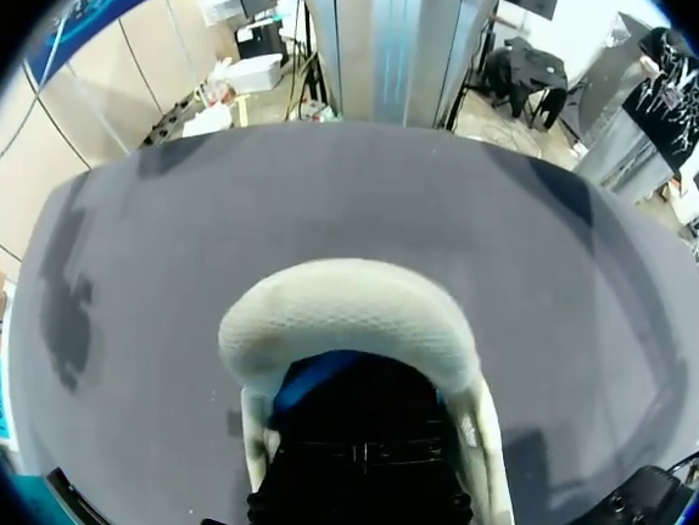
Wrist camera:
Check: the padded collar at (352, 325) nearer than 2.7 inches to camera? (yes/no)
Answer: Yes
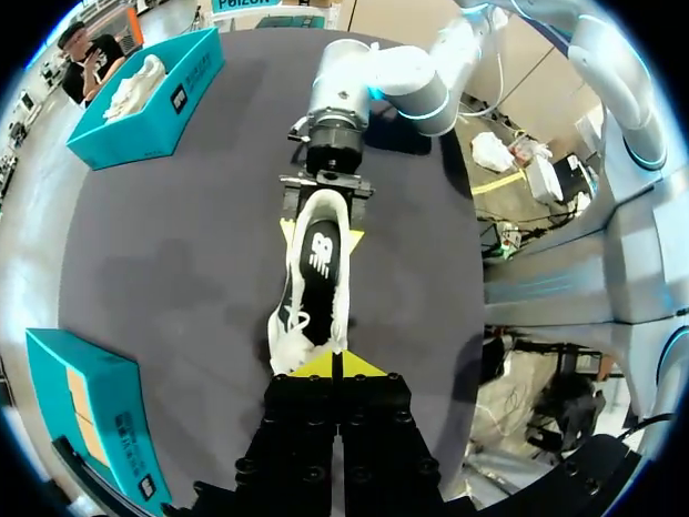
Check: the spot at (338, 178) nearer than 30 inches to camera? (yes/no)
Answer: Yes
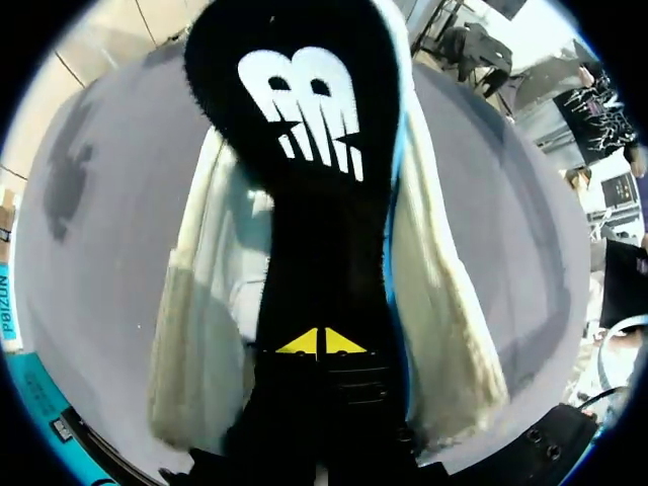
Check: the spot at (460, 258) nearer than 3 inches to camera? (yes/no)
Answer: No
